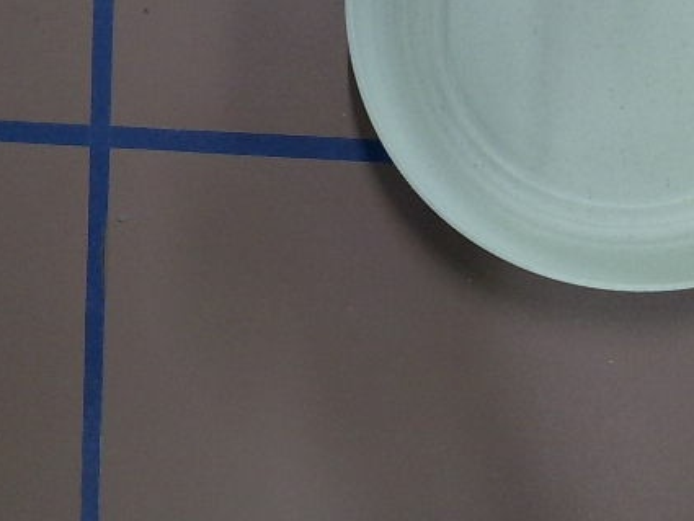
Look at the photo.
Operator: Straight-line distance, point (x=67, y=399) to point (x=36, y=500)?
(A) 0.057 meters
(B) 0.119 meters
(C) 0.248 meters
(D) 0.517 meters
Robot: A
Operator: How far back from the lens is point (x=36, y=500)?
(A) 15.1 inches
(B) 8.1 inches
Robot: A
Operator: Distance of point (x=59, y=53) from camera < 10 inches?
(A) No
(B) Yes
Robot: A
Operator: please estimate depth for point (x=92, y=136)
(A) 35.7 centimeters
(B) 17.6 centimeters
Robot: A
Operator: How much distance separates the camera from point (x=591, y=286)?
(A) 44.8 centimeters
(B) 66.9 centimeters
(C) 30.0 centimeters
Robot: C
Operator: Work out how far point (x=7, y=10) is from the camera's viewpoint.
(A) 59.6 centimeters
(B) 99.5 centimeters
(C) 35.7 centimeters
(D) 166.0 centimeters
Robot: C
